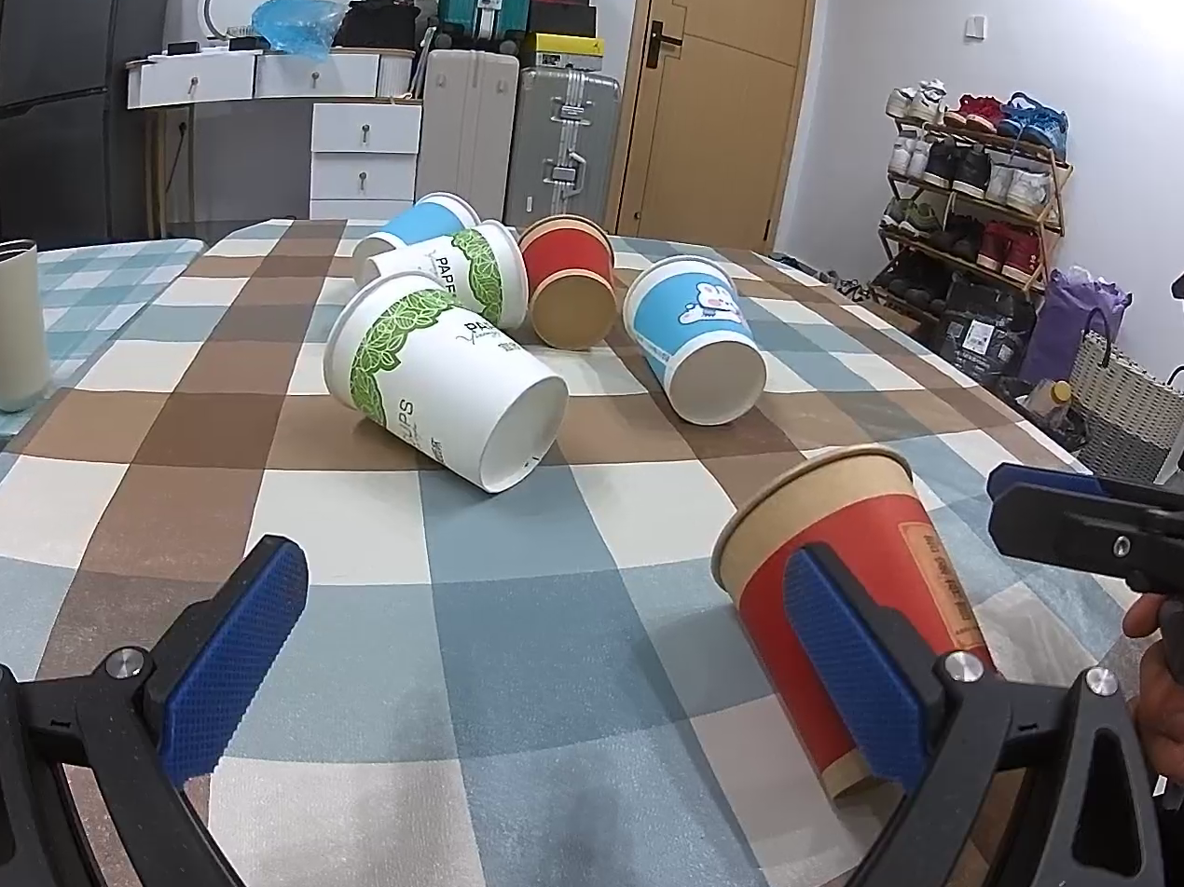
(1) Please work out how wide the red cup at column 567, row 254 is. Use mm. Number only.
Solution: 55
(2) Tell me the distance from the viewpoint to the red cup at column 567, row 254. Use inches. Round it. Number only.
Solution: 16
